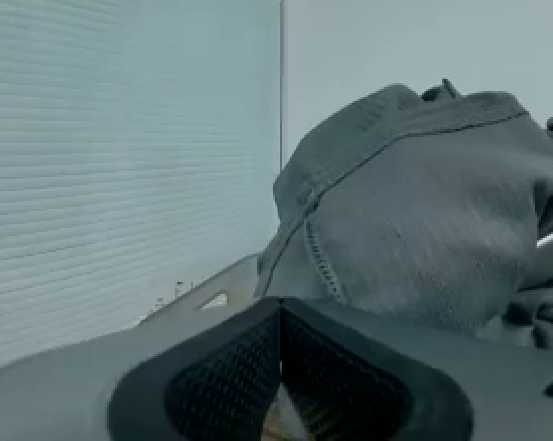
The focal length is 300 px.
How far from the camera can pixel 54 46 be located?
0.454m

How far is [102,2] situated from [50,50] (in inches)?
6.57

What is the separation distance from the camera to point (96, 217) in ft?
2.053

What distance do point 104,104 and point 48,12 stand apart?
229 millimetres

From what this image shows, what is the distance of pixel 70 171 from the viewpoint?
0.556 m

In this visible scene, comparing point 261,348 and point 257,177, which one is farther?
point 257,177

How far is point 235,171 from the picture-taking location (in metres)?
0.944

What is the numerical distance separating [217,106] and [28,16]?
53.8cm

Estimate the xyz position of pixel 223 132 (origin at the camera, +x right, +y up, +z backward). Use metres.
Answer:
(-0.161, 0.264, -0.869)

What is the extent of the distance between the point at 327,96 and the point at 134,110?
0.796 metres

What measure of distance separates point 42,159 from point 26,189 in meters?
0.067

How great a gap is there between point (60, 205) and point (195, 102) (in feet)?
1.427

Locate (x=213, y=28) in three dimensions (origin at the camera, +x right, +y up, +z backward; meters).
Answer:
(-0.188, 0.553, -0.747)

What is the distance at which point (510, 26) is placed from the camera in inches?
28.84

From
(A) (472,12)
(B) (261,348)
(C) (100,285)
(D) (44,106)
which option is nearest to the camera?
(B) (261,348)

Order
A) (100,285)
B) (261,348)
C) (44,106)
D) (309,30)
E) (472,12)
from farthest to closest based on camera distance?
1. (309,30)
2. (472,12)
3. (100,285)
4. (44,106)
5. (261,348)

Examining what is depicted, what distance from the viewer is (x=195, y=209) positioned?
0.848 metres

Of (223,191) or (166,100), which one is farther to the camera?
(223,191)

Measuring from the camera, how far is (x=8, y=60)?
395 mm

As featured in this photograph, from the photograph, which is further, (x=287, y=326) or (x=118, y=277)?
(x=118, y=277)

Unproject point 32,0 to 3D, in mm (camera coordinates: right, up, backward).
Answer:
(-487, 401, -386)

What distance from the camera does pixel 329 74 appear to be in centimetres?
112.1

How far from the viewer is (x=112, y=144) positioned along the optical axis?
617 millimetres
